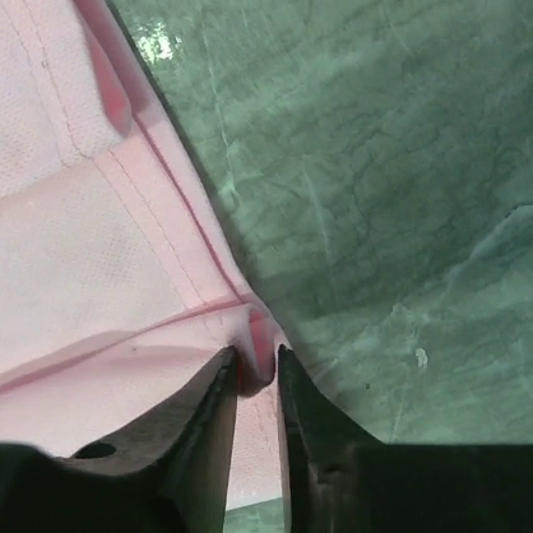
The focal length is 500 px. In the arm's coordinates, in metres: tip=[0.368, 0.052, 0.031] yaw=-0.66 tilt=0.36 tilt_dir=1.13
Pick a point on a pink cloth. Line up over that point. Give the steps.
Pink cloth: at (50, 279)
Where the gripper would land: (261, 335)
Error right in the picture ≈ -0.068 m
Error up in the picture ≈ 0.016 m
Picture right, in the arm's axes = (cos(yaw), sin(yaw)) = (cos(-0.66), sin(-0.66)) = (0.790, -0.613)
Picture up, in the arm's axes = (-sin(yaw), cos(yaw)) = (0.613, 0.790)
Move = error right × picture right + error up × picture up = -0.068 × (0.790, -0.613) + 0.016 × (0.613, 0.790) = (-0.044, 0.054) m
New position = tip + move = (0.368, 0.052) + (-0.044, 0.054) = (0.324, 0.106) m
Distance to move = √((-0.044)² + 0.054²) = 0.070 m
Lined up before moving (within 0.02 m)? 0.070 ≥ 0.02, so no
